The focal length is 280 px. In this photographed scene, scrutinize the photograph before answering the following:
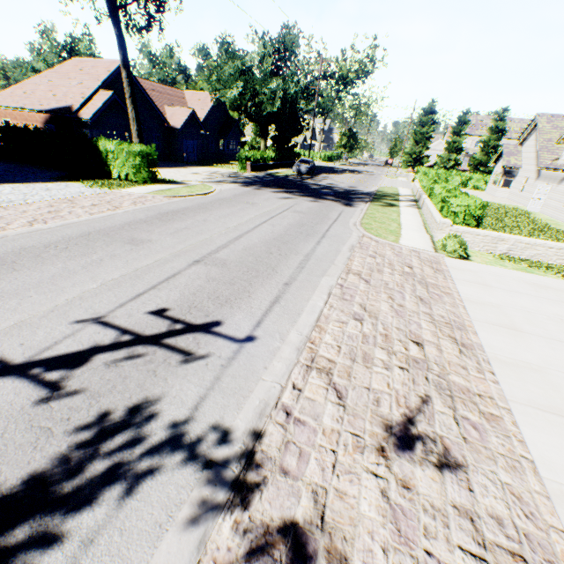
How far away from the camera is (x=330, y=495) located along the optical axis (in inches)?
115

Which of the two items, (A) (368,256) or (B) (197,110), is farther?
(B) (197,110)

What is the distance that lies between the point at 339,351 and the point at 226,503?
2892mm

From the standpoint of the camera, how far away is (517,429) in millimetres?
3953

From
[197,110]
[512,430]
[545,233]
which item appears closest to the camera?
[512,430]

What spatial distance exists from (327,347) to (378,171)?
5348 centimetres

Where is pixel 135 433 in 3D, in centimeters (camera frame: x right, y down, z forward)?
(-174, 179, 334)

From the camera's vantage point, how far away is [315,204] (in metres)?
17.1

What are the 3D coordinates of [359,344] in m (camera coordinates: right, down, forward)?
(1.43, 1.15, 5.23)

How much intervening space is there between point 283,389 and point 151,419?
1767 millimetres

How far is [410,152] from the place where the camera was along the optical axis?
53094 mm

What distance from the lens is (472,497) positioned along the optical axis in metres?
3.06

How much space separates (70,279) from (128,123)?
2410 centimetres

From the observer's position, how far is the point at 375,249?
10.4m

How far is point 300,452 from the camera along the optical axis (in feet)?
10.8

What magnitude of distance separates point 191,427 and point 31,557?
5.13 feet

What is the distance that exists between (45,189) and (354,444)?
17.3 m

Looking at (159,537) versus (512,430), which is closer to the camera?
(159,537)

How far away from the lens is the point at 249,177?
24.9m

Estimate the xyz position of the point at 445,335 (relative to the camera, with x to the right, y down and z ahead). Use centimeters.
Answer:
(338, 110, 583)

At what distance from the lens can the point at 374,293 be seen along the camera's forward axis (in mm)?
7086

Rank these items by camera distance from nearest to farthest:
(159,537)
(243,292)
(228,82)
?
(159,537) → (243,292) → (228,82)

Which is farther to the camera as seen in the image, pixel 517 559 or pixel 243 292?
pixel 243 292
